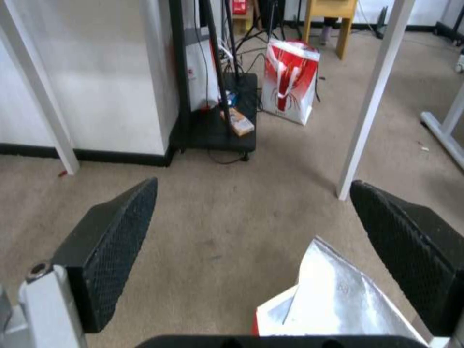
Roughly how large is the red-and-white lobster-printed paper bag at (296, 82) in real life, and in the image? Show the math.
Real span ~ 28.7 cm
Edge pixels: (264, 78), (315, 85)
Span in the image = sqrt((315 - 264)**2 + (85 - 78)**2) = 51 px
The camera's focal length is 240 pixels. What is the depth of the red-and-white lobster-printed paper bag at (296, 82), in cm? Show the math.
Depth = focal length * real span / span in the image = 240 * 28.7 / 51 = 135.1 cm
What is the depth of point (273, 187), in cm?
105.7
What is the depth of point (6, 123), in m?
1.08
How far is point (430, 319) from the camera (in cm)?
7.6
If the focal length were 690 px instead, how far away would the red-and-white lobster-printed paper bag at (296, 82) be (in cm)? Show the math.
Depth = focal length * real span / span in the image = 690 * 28.7 / 51 = 388.3 cm
